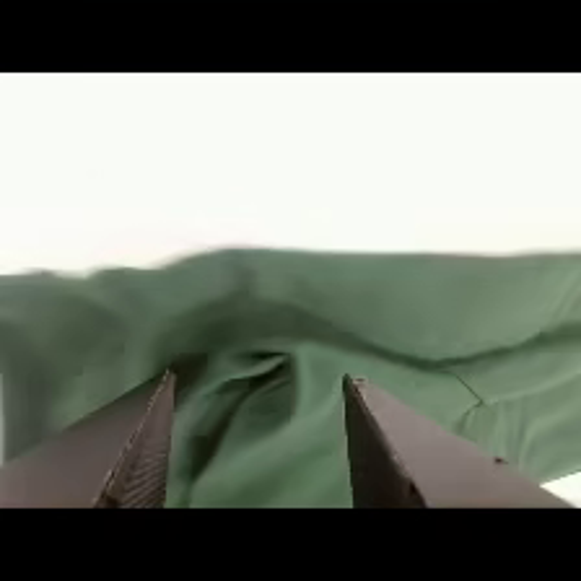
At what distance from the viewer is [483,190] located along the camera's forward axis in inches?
11.87

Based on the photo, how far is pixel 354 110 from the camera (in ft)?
0.79

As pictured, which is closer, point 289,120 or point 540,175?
point 289,120

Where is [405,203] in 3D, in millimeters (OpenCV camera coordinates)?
(59, -43, 274)

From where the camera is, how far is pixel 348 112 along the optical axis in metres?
0.24

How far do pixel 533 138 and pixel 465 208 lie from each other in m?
0.05

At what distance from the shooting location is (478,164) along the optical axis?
293 millimetres

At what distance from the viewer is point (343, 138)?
0.24 metres

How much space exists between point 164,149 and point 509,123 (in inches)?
7.01

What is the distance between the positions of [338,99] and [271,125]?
0.03 m

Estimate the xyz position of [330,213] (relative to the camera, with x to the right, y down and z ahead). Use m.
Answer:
(0.024, -0.035, 0.251)

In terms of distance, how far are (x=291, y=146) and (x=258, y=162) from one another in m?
0.01

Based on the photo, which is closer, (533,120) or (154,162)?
(154,162)

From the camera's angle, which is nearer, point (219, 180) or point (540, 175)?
point (219, 180)

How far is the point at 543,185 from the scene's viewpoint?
1.078 feet

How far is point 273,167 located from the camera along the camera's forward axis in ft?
0.75

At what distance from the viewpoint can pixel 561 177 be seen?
33.5 cm

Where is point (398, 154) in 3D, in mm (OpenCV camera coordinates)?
(53, -62, 262)

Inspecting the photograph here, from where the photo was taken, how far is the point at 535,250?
34.3 cm

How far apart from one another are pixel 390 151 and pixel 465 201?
0.06 m

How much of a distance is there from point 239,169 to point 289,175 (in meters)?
0.02
